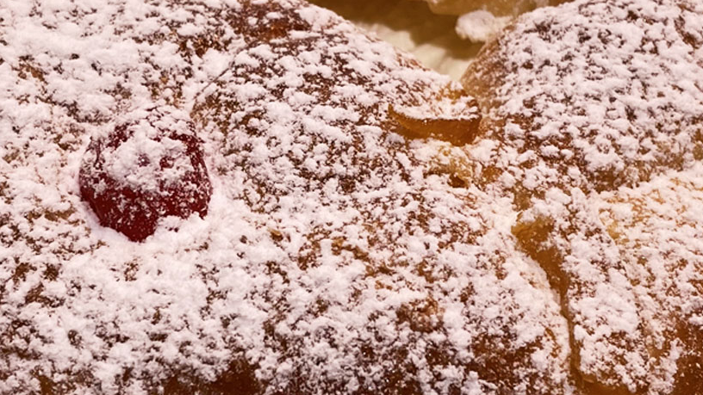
Prompt: Depth reading at the custard-filled pastry at pixel 292,188?
Response: 0.421 m

Prompt: Report the depth value at the red candied cherry at pixel 145,173.
Response: 0.415 m

Prompt: Judge whether the point at 307,386 lies more than 0.2 m away from the camera.
Response: yes

